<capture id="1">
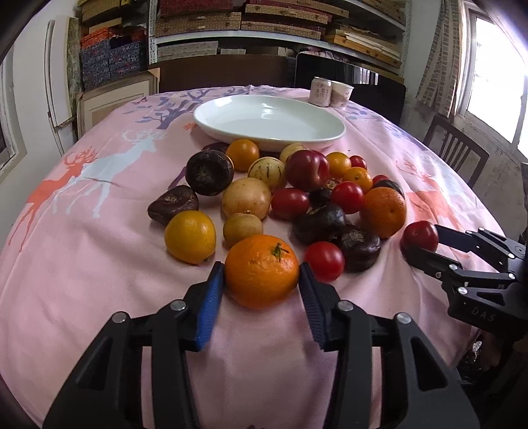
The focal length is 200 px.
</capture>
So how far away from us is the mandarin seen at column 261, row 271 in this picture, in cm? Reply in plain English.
In this image, the depth of the mandarin seen at column 261, row 271 is roughly 10.1 centimeters.
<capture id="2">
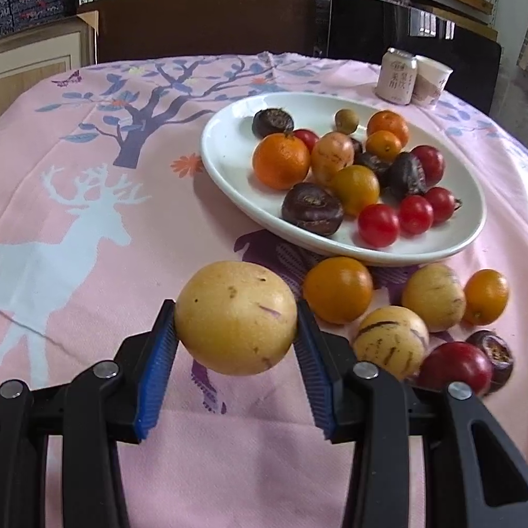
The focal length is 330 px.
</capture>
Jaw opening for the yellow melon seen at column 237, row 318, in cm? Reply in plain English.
For the yellow melon seen at column 237, row 318, the width is 4.2 centimeters.
